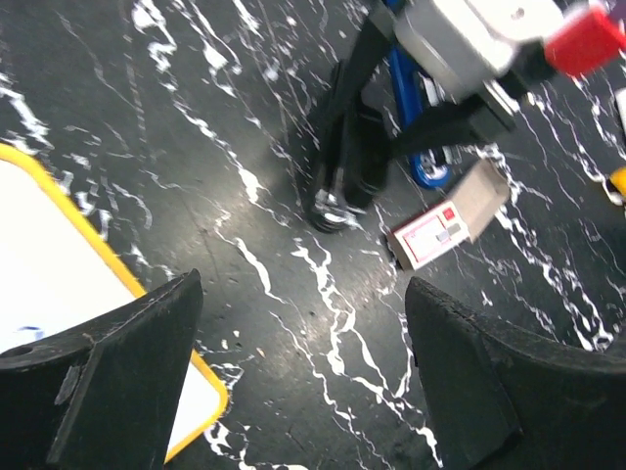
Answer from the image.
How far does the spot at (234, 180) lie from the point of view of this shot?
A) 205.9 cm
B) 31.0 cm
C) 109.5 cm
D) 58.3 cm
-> B
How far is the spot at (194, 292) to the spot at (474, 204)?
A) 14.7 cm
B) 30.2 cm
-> B
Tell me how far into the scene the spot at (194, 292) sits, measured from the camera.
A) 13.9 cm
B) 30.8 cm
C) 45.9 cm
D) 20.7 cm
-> A
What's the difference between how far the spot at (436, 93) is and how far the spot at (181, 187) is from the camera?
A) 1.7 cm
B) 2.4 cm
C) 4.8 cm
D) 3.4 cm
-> C
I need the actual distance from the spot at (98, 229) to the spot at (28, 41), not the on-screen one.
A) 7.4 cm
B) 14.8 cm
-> B
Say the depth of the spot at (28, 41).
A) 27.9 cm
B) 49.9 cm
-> A
